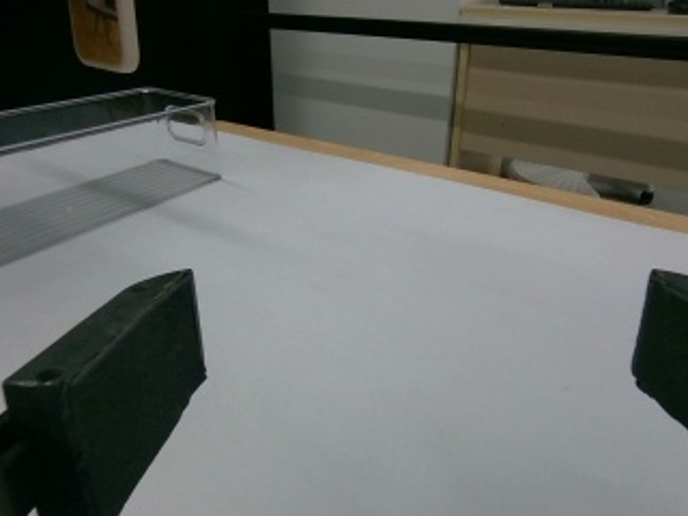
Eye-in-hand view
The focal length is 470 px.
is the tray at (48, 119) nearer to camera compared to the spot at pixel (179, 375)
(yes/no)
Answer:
No
